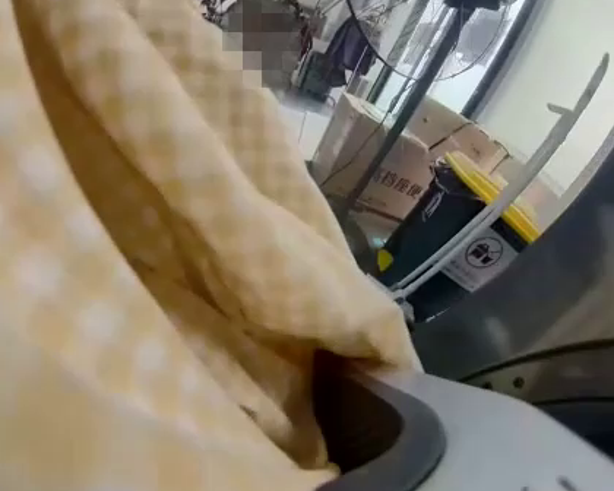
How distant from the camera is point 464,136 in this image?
83.8 cm

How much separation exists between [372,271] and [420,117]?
33.50 inches

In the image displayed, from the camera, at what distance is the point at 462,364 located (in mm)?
159

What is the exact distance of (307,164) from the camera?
1364 millimetres

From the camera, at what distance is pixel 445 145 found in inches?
34.44

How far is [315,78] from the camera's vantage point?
9.993ft

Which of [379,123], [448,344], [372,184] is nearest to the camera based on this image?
[448,344]

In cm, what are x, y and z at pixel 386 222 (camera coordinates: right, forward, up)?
(44.6, 121.3, 12.6)

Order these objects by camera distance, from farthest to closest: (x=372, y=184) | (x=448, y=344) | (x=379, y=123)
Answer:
(x=372, y=184) > (x=379, y=123) > (x=448, y=344)

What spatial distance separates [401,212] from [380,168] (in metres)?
0.313

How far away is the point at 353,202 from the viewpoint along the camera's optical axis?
0.843 metres

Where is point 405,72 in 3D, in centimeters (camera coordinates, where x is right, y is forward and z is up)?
(109.4, 192.2, 181.6)

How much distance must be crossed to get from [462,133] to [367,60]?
253.1cm

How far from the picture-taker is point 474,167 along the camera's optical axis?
1.862 ft

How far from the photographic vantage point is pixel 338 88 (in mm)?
3020

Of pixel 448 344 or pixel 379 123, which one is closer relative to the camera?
pixel 448 344

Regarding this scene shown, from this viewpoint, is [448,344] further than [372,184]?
No

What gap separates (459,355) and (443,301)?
0.696m

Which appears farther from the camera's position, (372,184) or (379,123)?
(372,184)

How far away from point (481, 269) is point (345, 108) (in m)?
0.889

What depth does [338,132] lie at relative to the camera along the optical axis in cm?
99.0

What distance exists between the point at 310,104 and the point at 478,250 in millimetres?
2843

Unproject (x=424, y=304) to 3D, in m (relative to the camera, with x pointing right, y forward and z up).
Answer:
(0.445, 0.780, -0.220)
